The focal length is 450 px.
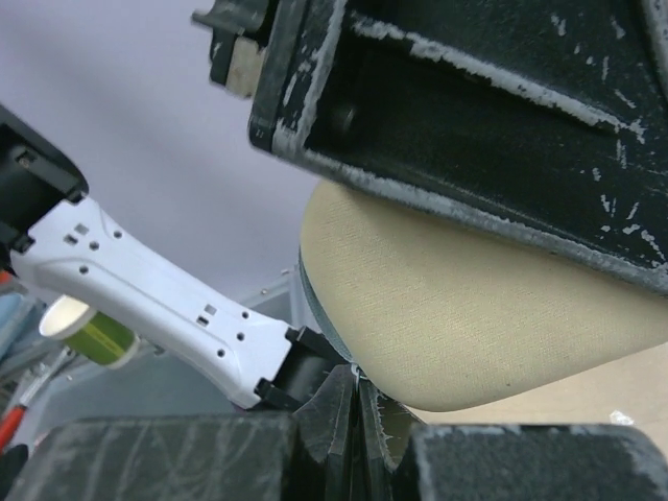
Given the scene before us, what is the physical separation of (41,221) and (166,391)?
0.363 metres

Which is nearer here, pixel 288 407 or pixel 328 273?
pixel 328 273

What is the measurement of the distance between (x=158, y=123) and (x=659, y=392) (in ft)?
1.860

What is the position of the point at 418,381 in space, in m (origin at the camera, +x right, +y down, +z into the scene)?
(0.019, 0.029, 0.100)

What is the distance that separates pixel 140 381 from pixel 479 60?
694mm

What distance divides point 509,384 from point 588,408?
347mm

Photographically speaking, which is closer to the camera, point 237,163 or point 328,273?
point 328,273

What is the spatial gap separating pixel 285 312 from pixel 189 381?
155mm

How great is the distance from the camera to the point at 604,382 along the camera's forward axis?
38.1cm

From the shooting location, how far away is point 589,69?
0.071 metres

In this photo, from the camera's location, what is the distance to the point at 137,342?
2.279ft

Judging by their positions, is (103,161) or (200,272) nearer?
(103,161)

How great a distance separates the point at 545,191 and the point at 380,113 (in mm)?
32

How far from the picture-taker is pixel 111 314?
34.4 centimetres

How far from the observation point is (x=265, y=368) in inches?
13.72

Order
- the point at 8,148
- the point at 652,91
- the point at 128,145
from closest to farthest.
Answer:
1. the point at 652,91
2. the point at 8,148
3. the point at 128,145

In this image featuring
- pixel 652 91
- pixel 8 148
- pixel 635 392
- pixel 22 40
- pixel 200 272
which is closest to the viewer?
pixel 652 91

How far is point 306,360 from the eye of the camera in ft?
1.203

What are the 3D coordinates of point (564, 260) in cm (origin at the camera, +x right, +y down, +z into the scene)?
(4.5, 0.2, 8.6)

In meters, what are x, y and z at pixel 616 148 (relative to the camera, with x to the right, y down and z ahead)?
(0.048, -0.017, 0.073)

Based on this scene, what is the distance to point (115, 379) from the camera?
687 mm

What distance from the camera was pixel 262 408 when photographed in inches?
13.53

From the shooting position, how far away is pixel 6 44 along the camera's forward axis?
463mm
